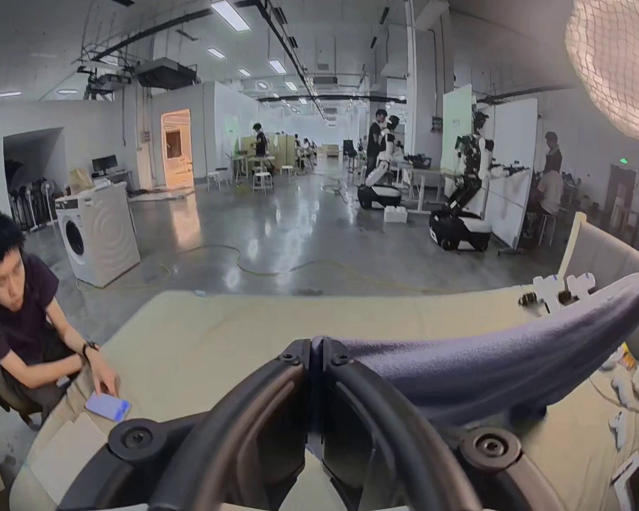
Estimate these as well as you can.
need distance pixel 119,296 to pixel 530,305
(Unit: m) Format: JSON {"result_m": 2.66}
What's the straight distance from pixel 129,169 over to pixel 237,63 in m? Format: JSON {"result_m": 4.13}
Tell me how far into the scene pixel 530,305 sits, measured from the camera. (Unit: m) Format: JSON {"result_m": 0.79}
Pixel 441,333 — depth in m? Format: JSON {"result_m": 0.73}
Depth of pixel 119,296 from the viewer in m? Format: JSON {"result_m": 1.58}
Is it more than 10 m from the camera to pixel 237,63? Format: JSON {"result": false}
Camera-to-pixel 129,169 range in m? Format: JSON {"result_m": 5.06}
